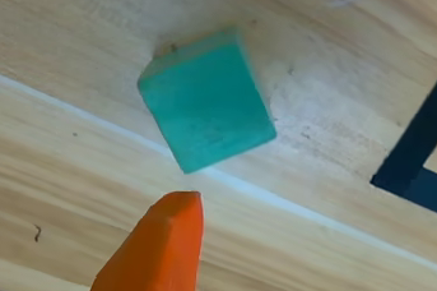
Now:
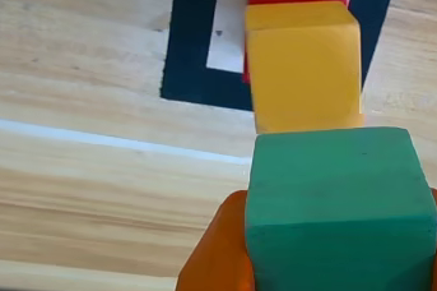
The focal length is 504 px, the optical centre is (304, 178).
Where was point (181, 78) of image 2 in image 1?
[396, 170]
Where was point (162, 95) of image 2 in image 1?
[372, 181]
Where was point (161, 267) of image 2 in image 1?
out of view
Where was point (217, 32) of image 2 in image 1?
out of view
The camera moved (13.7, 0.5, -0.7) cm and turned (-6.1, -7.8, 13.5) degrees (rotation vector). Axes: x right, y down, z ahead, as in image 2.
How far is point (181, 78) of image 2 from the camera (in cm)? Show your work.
Same point in image 1: (396, 170)
Lens distortion: small
Corrected for the turn = (396, 170) rotated by (6.1, 7.8, -13.5) degrees = (459, 85)
Parallax in x = 459 - 181 = 278 px
Pixels from centre = 459 - 304 = 155 px
Depth = (focal length * move right - pixels from centre * move ahead) / parallax = (504 * 13.7 - 155 * (-0.7)) / 278 = (6904.8 - (-108.5)) / 278 = 7013.3 / 278 = 25.2 cm
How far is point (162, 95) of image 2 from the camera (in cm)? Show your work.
Same point in image 1: (372, 181)
Lens distortion: small
Corrected for the turn = (372, 181) rotated by (6.1, 7.8, -13.5) degrees = (436, 102)
Parallax in x = 436 - 162 = 274 px
Pixels from centre = 436 - 304 = 132 px
Depth = (focal length * move right - pixels from centre * move ahead) / parallax = (504 * 13.7 - 132 * (-0.7)) / 274 = (6904.8 - (-92.4)) / 274 = 6997.2 / 274 = 25.5 cm
